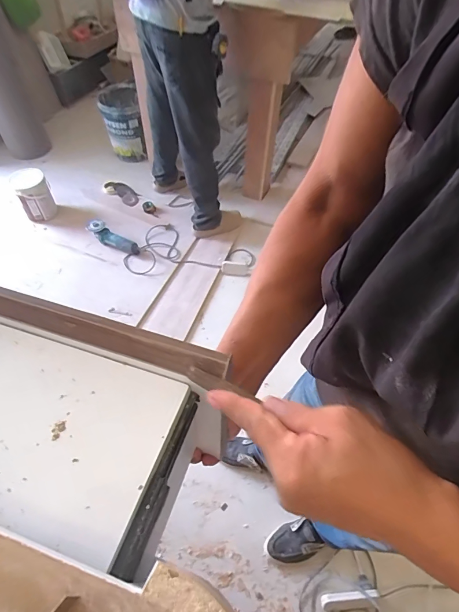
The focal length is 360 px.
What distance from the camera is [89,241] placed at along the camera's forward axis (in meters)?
1.850

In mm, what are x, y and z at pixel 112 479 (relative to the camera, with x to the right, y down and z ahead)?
(-86, 128, 251)

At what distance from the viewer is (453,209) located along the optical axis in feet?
0.578

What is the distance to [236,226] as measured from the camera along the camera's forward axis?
1.969m

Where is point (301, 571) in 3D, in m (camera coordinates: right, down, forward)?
(0.205, 0.764, 0.979)

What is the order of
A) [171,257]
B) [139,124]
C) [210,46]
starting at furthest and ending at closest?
[139,124] → [171,257] → [210,46]

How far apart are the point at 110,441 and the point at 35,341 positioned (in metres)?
0.124

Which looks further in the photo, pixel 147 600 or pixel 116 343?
pixel 116 343

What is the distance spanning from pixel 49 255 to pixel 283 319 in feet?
5.500

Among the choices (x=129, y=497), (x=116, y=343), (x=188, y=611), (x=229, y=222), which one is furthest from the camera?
(x=229, y=222)

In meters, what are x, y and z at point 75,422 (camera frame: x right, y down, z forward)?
(-0.123, 0.094, 0.277)

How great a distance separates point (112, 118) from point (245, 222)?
3.167 ft

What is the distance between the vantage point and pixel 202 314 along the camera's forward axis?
159.2 centimetres

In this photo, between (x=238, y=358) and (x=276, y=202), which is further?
(x=276, y=202)

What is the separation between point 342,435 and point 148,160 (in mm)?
2403

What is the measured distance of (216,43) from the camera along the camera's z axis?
1351 millimetres

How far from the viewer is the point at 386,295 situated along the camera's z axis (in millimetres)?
208

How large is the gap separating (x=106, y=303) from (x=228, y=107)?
1.693 metres

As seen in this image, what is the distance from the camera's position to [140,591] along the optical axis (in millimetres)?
183

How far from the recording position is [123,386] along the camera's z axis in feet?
0.985

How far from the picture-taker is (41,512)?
233 mm

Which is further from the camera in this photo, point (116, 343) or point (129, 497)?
point (116, 343)

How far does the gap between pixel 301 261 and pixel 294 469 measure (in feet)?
0.699
